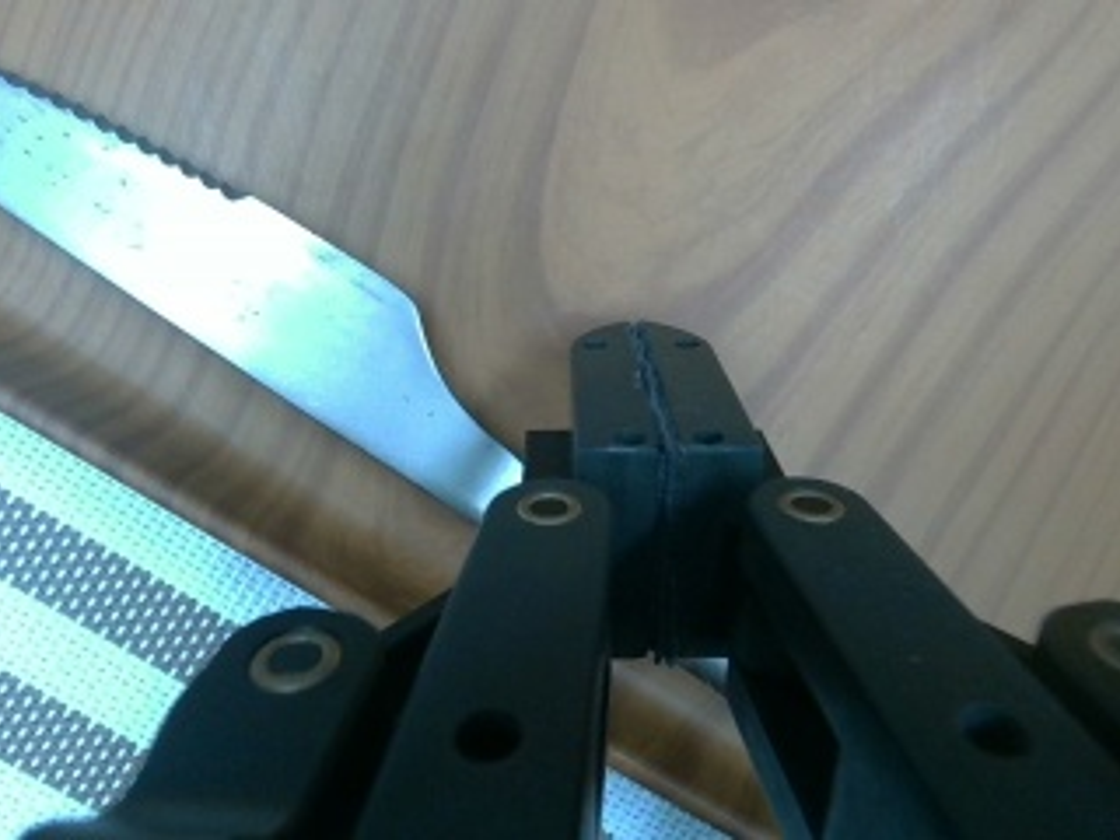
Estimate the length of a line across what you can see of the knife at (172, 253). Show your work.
Actual span ~ 2.0 cm
Opposite edges: (140, 303), (219, 183)
Span in pixels = sqrt((219 - 140)**2 + (303 - 183)**2) = 144 px
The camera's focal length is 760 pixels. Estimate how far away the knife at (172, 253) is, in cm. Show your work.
Depth = focal length * actual span / span in pixels = 760 * 2.0 / 144 = 10.6 cm
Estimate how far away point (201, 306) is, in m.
0.104
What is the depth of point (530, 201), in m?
0.108
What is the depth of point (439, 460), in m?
0.108
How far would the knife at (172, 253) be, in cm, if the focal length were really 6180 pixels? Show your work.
Depth = focal length * actual span / span in pixels = 6180 * 2.0 / 144 = 85.8 cm
